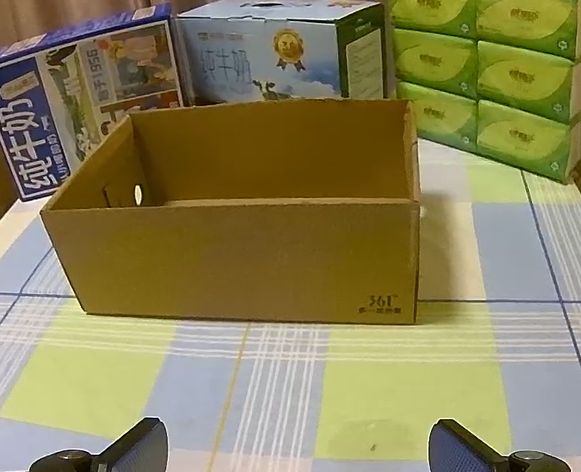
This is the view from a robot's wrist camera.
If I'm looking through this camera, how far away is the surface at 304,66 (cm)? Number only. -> 67.8
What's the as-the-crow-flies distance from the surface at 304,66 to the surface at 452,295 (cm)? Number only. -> 35.1
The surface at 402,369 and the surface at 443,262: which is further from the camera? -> surface at 443,262
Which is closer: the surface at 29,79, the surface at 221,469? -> surface at 221,469
